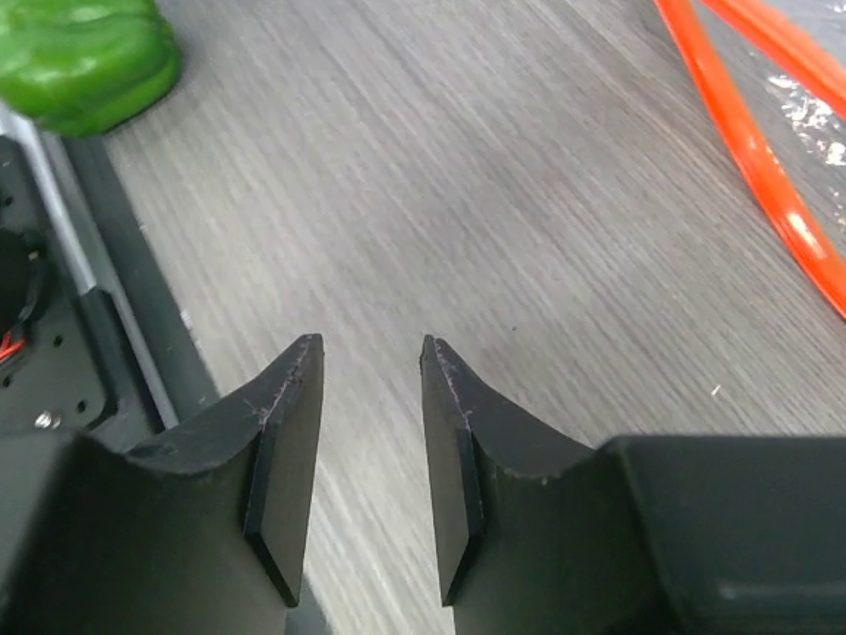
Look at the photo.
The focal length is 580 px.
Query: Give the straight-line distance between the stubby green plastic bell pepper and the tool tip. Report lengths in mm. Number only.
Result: 227
